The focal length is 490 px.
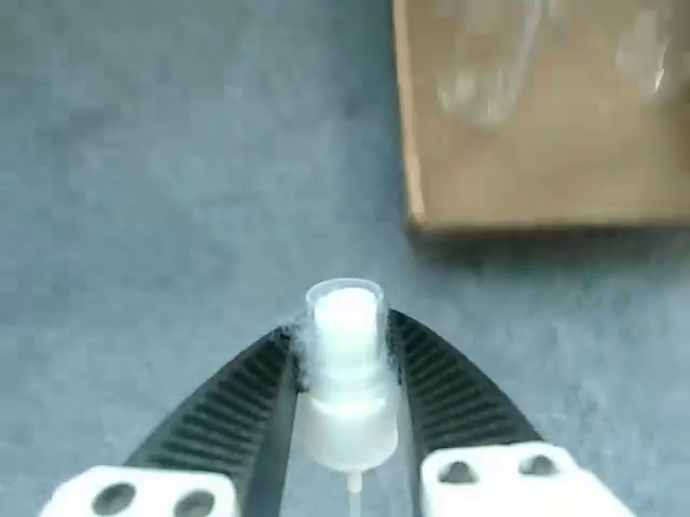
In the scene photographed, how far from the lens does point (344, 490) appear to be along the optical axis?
0.232 meters

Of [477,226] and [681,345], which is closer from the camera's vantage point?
[477,226]

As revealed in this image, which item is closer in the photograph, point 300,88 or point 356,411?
point 356,411

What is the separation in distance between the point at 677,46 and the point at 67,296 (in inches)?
12.60

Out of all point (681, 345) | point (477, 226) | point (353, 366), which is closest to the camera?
point (353, 366)

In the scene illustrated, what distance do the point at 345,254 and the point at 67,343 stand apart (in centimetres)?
14.6

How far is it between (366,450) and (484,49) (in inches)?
7.74

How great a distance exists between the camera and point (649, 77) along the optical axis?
0.230 metres

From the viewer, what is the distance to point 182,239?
0.243 m

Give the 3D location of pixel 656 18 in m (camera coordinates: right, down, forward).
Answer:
(0.148, -0.114, 0.230)

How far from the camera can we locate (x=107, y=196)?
0.808 ft

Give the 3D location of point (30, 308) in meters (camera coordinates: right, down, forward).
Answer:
(-0.158, 0.025, 0.247)

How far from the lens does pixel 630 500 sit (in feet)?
0.733

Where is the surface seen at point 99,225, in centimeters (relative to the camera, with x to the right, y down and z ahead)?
(-12.2, -1.7, 24.6)

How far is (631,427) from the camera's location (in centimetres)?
22.6

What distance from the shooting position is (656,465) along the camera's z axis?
0.735 ft

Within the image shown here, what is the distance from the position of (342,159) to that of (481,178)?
0.068 metres

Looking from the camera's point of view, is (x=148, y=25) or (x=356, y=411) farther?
(x=148, y=25)

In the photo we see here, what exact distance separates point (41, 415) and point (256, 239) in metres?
0.139

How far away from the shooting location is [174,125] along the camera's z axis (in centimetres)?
24.5

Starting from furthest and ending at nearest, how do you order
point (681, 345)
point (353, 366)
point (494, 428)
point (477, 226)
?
point (681, 345), point (477, 226), point (353, 366), point (494, 428)

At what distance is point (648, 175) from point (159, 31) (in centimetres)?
24.7

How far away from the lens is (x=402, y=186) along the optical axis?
23.7cm
